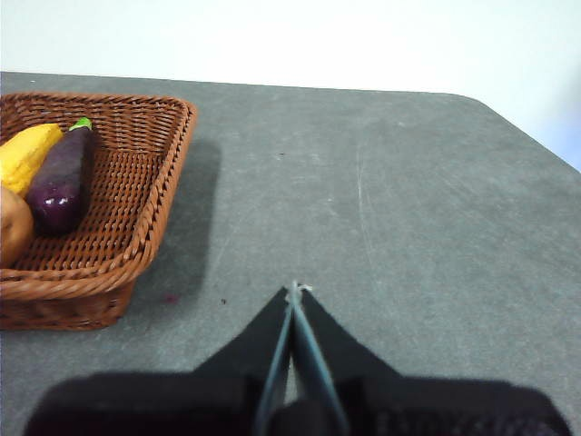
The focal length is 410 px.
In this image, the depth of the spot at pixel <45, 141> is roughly 36.8 cm.
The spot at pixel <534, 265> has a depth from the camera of 34.9 cm.
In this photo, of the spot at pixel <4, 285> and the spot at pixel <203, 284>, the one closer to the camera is the spot at pixel <4, 285>.
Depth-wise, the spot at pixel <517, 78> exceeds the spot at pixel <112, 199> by 36.3 cm.
